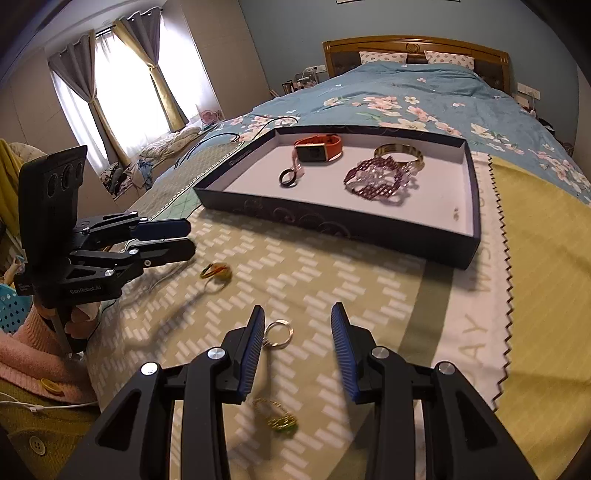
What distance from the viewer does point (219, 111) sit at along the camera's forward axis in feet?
6.691

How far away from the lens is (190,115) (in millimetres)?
2086

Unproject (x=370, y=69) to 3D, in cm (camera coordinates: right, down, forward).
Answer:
(59.2, -148.9, 128.3)

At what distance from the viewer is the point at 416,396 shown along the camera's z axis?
6.4 cm

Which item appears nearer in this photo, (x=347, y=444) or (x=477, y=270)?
(x=347, y=444)

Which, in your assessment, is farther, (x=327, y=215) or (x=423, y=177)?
(x=423, y=177)

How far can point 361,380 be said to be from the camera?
0.224 ft

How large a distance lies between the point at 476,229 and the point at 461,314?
0.058 metres

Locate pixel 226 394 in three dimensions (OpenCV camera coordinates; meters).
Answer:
(-0.024, 0.048, 0.064)

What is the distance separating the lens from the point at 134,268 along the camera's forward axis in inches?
5.08

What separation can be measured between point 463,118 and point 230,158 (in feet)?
2.669

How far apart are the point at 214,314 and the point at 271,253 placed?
68 millimetres

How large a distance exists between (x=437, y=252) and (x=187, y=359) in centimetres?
19.1

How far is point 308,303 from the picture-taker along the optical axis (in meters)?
0.148

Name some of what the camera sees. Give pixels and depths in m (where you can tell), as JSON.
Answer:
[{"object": "small multicoloured ring", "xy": [216, 271]}, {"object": "green pendant", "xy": [277, 417], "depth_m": 0.101}, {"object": "small charm", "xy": [279, 334], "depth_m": 0.137}]

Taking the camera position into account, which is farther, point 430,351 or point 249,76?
point 249,76

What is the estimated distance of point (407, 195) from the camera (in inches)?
7.54

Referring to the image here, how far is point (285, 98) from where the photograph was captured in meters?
1.106
